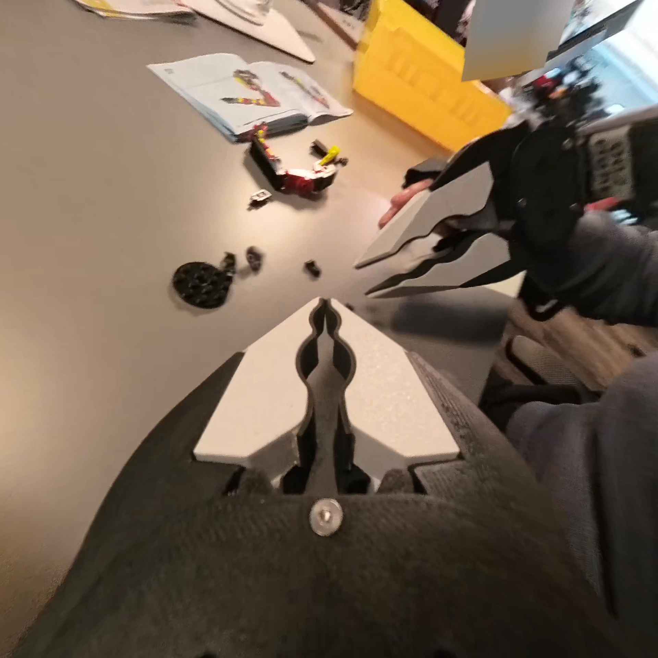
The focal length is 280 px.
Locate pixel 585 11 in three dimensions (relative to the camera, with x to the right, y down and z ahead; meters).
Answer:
(2.886, -3.573, 3.110)

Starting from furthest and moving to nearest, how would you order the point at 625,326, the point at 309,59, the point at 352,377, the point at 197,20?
the point at 625,326
the point at 309,59
the point at 197,20
the point at 352,377

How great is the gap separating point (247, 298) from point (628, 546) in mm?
279

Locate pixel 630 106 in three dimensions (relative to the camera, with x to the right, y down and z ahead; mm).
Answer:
(4109, -3034, 3763)

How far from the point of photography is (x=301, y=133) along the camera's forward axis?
1.069 ft

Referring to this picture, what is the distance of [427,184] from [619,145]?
10.3 cm

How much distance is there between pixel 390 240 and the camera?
176 millimetres

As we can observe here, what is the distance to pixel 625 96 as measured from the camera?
12.387ft

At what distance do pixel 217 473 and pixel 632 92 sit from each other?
6477 mm

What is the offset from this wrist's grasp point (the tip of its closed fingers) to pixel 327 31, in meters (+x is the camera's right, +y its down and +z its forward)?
(-0.004, -0.650, 0.465)

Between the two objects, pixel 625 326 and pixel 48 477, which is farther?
pixel 625 326

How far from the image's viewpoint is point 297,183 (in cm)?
25.1

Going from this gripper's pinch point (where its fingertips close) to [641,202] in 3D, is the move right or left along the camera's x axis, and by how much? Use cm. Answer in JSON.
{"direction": "right", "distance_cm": 17.1}

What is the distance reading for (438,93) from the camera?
0.48 metres

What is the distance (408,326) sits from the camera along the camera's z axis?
0.24 meters

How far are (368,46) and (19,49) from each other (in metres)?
0.46

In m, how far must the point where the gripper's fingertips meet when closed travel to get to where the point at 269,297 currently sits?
0.06

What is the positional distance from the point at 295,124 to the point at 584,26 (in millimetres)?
5176

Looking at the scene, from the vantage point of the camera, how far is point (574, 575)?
47mm

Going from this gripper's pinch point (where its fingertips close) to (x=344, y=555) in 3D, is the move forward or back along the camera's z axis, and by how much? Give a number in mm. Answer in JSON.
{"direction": "back", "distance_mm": 107}

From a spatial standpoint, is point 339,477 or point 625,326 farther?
point 625,326

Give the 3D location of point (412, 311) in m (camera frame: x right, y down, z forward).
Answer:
(0.077, -0.016, 0.254)

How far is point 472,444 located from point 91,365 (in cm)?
15.5

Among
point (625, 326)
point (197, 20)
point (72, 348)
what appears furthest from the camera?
point (625, 326)

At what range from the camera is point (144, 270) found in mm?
158

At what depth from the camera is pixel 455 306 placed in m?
0.29

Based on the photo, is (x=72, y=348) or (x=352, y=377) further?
(x=72, y=348)
